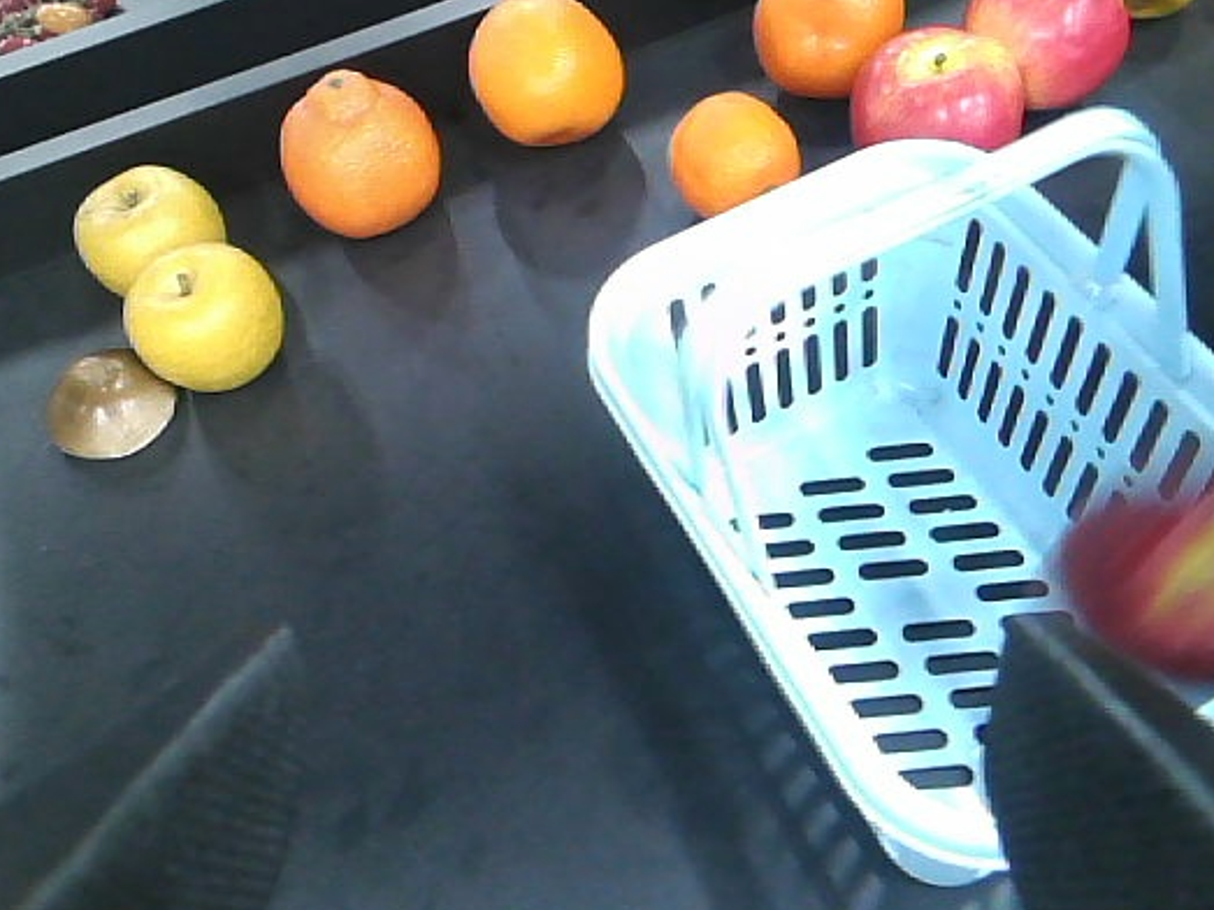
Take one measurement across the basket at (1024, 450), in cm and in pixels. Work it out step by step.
Physical size ≈ 19.5 cm
Opposite edges: (738, 614), (1206, 347)
Size in pixels = √((1206 − 738)² + (614 − 347)²) = 539 px
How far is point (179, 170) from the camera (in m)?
0.739
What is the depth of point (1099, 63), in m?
0.656
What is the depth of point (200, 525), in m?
0.615
